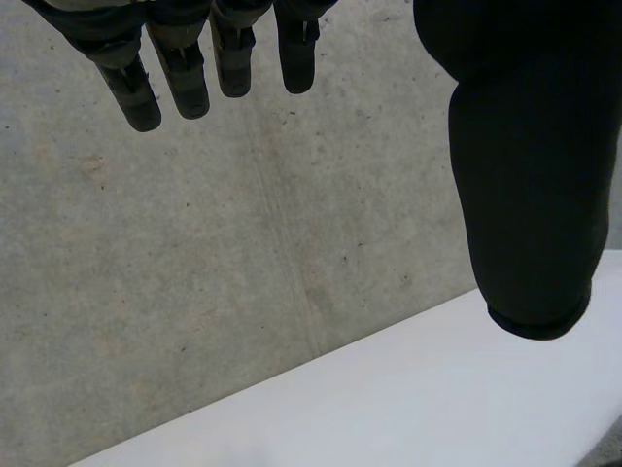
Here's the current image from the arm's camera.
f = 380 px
What depth does the camera see the concrete wall at (244, 244) at?
27.1 in
How far off is the point at (40, 134) from whoever took this picture?
22.3 in
Along the viewing direction, how far away is the point at (3, 197)?
22.1 in
Can you measure the concrete wall at (244, 244) to the point at (54, 59)?
15.7 in
